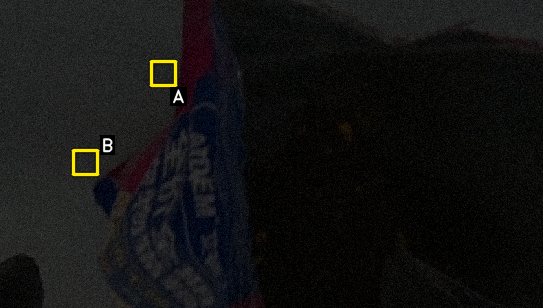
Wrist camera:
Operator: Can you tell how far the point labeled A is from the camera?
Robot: 53.4 centimetres
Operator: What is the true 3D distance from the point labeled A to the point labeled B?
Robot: 10.0 centimetres
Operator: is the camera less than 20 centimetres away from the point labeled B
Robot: nope
